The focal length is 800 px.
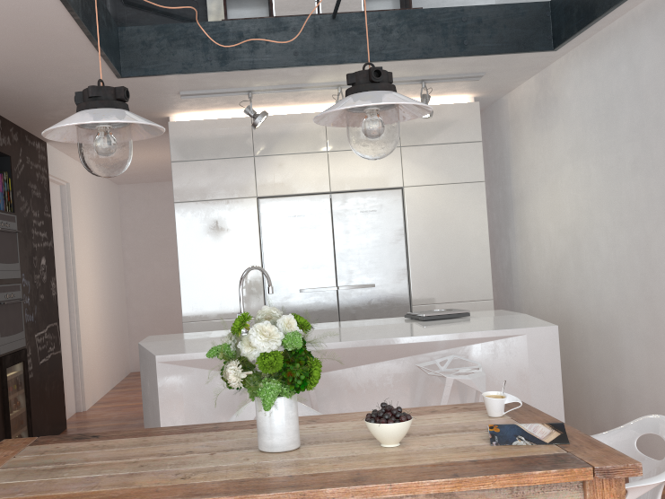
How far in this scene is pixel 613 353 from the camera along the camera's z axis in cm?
480

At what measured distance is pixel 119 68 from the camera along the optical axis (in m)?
4.73

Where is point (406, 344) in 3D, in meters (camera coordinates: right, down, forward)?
(0.39, 0.50, 4.22)

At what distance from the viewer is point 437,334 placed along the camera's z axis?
424cm

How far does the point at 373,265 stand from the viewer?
6151 millimetres

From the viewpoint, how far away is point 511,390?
168 inches

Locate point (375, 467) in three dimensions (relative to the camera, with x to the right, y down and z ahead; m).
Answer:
(0.12, 0.59, 2.16)

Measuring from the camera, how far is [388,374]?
168 inches

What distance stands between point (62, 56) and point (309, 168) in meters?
2.30

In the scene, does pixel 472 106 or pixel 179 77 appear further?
pixel 472 106

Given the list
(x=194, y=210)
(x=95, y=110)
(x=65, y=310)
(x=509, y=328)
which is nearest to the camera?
(x=95, y=110)

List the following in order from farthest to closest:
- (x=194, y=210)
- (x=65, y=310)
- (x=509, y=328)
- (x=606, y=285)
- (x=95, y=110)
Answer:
(x=65, y=310)
(x=194, y=210)
(x=606, y=285)
(x=509, y=328)
(x=95, y=110)

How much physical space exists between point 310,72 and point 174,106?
1.23m

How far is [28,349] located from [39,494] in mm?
4051

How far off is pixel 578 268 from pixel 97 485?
3.84 m

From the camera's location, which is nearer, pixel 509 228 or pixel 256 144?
pixel 256 144

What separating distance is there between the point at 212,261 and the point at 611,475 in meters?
4.31

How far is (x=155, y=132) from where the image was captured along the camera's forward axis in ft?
8.27

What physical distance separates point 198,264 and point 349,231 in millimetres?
1181

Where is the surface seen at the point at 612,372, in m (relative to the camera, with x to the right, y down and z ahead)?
(1.66, 0.73, 4.83)

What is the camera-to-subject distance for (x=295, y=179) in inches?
240

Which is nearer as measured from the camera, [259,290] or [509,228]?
[259,290]

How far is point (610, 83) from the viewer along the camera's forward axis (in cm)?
461
